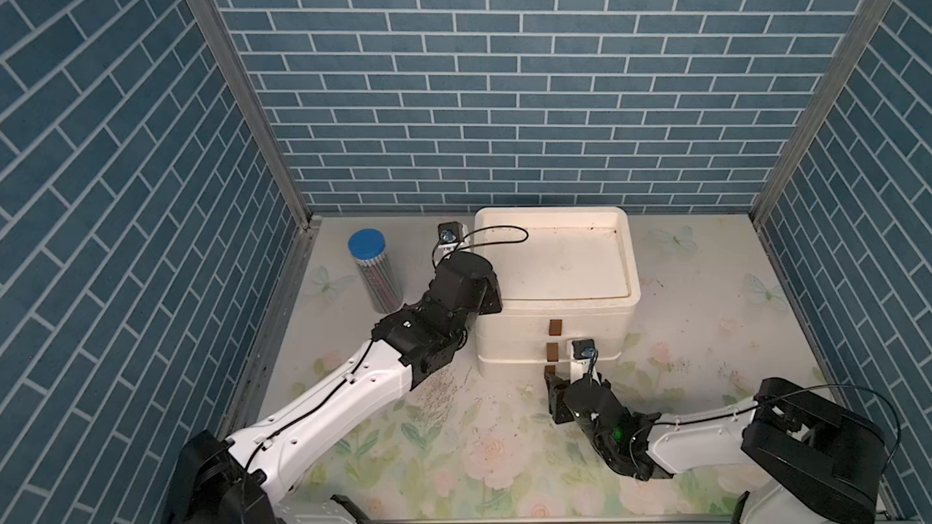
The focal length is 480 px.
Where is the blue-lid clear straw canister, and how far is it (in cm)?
(368, 245), 90.3 cm
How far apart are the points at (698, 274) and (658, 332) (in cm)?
20.8
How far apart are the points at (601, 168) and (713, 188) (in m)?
0.31
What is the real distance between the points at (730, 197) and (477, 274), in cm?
91.2
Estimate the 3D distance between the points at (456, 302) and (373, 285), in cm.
44.4
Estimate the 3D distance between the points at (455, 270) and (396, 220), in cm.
71.3
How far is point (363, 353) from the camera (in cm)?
52.8
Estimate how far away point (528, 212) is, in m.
0.85
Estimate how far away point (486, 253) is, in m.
0.84
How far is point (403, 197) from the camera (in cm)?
124.0
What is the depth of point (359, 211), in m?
1.26
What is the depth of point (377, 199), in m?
1.24
